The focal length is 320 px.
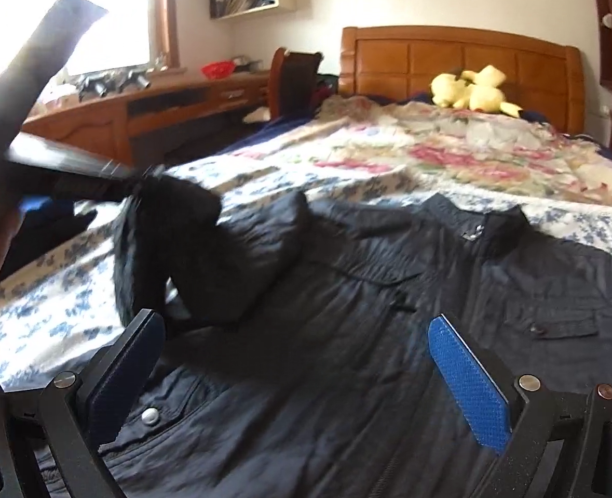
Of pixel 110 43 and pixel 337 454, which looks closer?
pixel 337 454

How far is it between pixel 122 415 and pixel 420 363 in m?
0.226

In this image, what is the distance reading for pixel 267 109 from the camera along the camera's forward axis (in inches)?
63.25

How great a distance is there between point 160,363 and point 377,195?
0.458 m

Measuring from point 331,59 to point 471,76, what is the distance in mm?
879

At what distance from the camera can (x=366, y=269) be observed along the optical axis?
35.8 cm

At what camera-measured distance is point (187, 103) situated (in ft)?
4.308

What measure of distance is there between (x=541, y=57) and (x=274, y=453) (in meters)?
1.939

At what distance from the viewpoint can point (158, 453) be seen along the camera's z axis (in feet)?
0.515

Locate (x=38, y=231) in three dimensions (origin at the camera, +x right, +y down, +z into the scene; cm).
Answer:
(-41.9, -1.6, 37.1)

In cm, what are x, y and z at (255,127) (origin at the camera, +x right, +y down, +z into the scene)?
(-24.6, -59.2, 146.5)

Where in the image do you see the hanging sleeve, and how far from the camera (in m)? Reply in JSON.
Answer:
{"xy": [202, 261], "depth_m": 0.271}

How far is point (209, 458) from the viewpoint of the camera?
161 millimetres

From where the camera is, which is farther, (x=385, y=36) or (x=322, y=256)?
(x=385, y=36)

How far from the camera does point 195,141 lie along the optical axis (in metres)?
1.454

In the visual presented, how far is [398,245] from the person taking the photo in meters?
0.387

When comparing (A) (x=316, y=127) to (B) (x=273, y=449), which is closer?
(B) (x=273, y=449)

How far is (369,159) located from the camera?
78.3 centimetres

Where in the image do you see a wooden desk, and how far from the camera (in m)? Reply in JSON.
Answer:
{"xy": [160, 110], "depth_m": 1.190}
